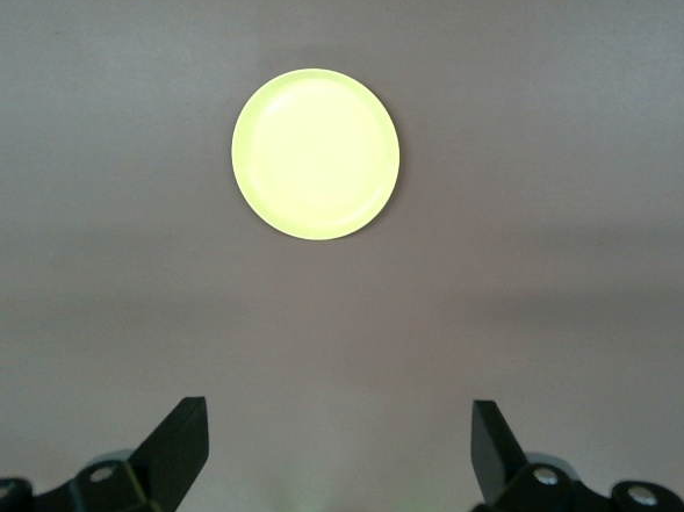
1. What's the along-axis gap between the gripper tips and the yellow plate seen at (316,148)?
Roughly 354 millimeters.
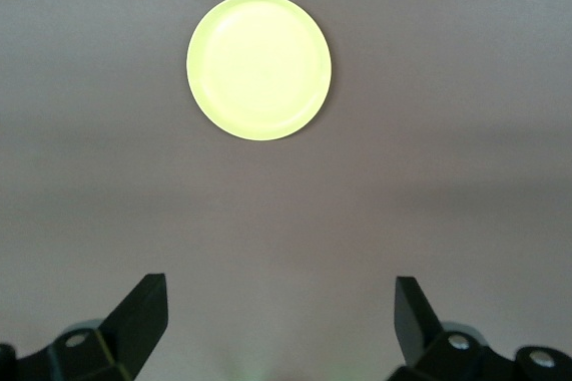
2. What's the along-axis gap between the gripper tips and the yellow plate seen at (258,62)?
Roughly 355 millimeters.
